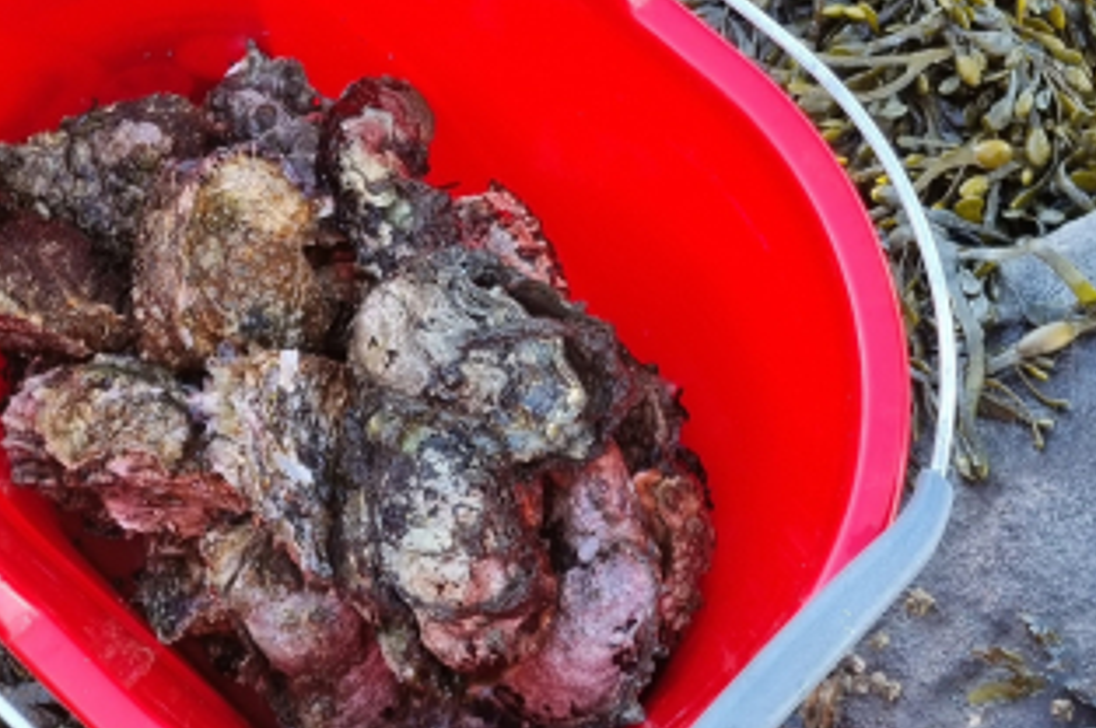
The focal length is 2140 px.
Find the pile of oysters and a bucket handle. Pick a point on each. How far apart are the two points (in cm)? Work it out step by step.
Pile of oysters: at (330, 421), depth ≈ 60.8 cm
Bucket handle: at (723, 715), depth ≈ 50.2 cm
Difference across the image ≈ 10.9 cm
Depth difference = 60.8 - 50.2 = 10.6 cm
Distance = sqrt(difference across the image^2 + depth difference^2) = sqrt(10.9^2 + 10.6^2) = 15.2 cm
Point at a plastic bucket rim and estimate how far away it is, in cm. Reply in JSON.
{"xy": [57, 652], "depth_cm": 56.4}
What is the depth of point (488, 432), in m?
0.59
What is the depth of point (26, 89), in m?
0.73
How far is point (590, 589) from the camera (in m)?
0.60
